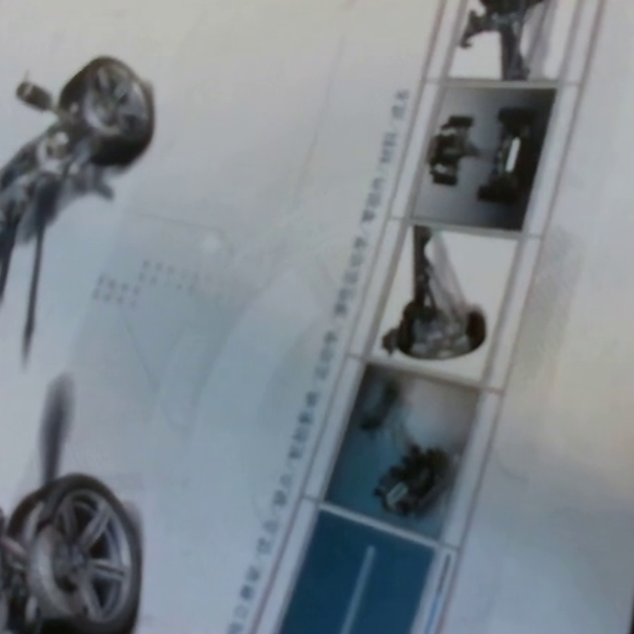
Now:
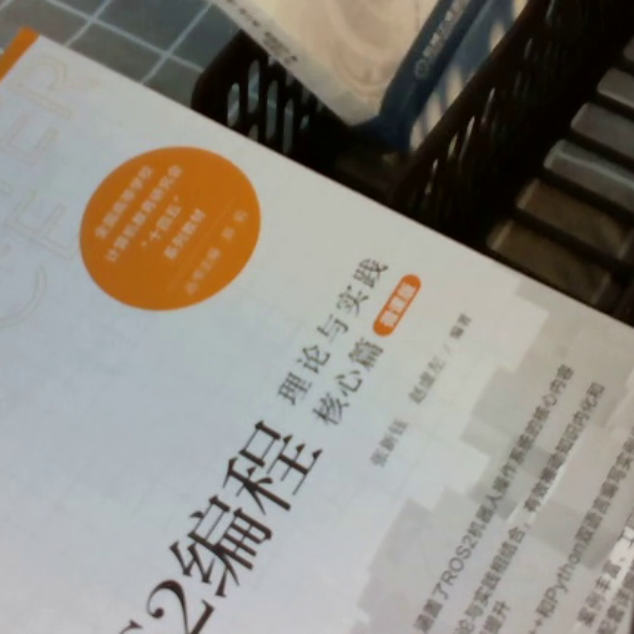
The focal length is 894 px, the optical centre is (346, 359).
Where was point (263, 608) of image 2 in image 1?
[193, 605]
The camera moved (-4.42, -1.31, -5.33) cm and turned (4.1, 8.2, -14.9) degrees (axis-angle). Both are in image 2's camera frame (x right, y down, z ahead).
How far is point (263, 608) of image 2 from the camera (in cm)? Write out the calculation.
Same point in image 1: (193, 605)
Lens distortion: small
Corrected for the turn = (193, 605) rotated by (-4.1, -8.2, 14.9) degrees = (-18, 618)
Shift in x = -18 − 263 = -281 px
Pixels from centre = -18 − 346 = -364 px
Depth = (focal length × move right − pixels from centre × move ahead) / shift = (894 × (-4.42) − (-364) × (-5.33)) / (-281) = (-3951.48 − 1940.12) / (-281) = -5891.6 / (-281) = 21.0 cm
